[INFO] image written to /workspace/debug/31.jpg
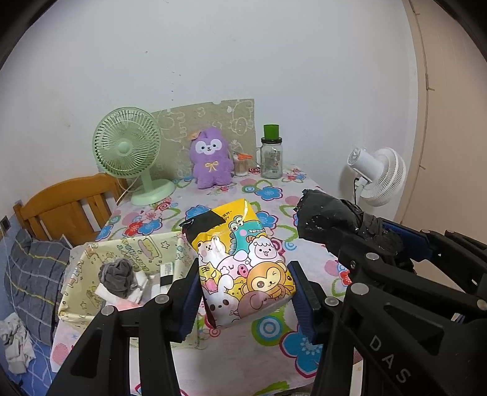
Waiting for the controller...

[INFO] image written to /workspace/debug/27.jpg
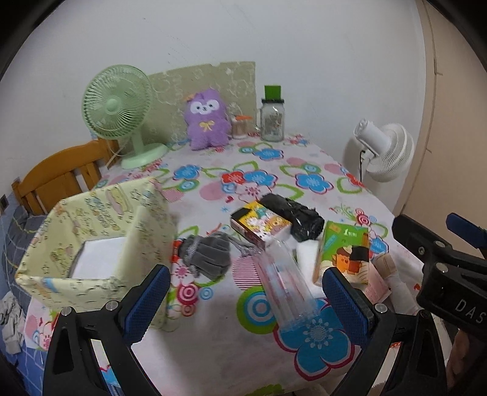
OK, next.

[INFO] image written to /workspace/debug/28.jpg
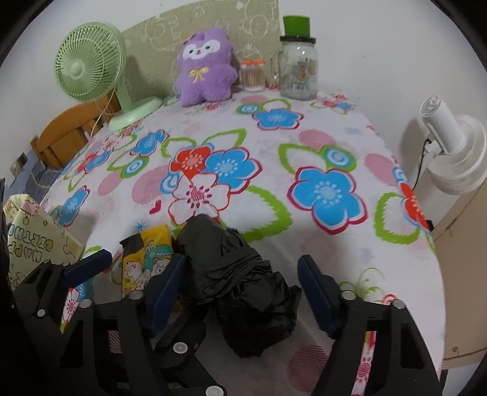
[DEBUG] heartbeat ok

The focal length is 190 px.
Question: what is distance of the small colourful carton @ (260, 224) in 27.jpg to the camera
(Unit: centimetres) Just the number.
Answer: 24.8

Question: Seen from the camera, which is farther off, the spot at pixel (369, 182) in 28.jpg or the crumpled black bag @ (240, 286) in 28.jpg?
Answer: spot at pixel (369, 182) in 28.jpg

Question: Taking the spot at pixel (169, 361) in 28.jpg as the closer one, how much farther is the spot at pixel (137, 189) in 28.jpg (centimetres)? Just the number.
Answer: 15.0

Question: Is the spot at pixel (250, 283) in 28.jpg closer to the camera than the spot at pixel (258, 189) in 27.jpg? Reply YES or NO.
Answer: YES

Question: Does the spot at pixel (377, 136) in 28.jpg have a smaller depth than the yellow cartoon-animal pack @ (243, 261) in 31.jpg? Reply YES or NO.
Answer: NO

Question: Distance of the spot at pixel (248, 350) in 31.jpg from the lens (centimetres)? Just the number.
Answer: 19.6

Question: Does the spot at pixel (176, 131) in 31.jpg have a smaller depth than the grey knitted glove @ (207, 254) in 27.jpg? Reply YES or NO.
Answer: NO

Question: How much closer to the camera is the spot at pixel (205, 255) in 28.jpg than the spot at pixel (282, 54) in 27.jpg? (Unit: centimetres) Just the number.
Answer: 37.7

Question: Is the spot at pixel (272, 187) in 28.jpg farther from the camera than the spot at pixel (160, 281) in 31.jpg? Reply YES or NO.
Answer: NO

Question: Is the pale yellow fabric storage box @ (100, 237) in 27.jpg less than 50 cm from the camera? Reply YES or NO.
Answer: YES

